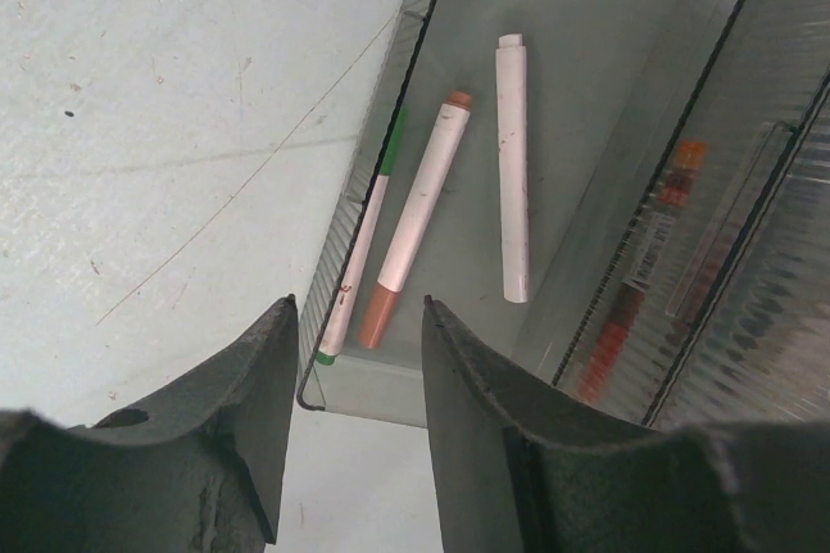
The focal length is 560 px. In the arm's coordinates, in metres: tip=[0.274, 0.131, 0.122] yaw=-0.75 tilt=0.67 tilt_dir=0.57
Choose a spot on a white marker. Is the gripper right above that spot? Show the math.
White marker: at (509, 46)
Spot straight below the gripper: (314, 224)
Error right in the image ≈ 0.084 m
Error up in the image ≈ 0.078 m
Image right, in the arm's axes = (cos(yaw), sin(yaw)) = (cos(-0.75), sin(-0.75)) = (0.732, -0.682)
Image up, in the arm's axes = (-sin(yaw), cos(yaw)) = (0.682, 0.732)
Move = error right * image right + error up * image up = 0.084 * (0.732, -0.682) + 0.078 * (0.682, 0.732) = (0.115, 0.000) m
Goal = tip + move = (0.274, 0.131) + (0.115, 0.000) = (0.389, 0.131) m
Length of the move = sqrt(0.115^2 + 0.000^2) = 0.115 m
Lined up (within 0.02 m)? 0.115 >= 0.02, so no
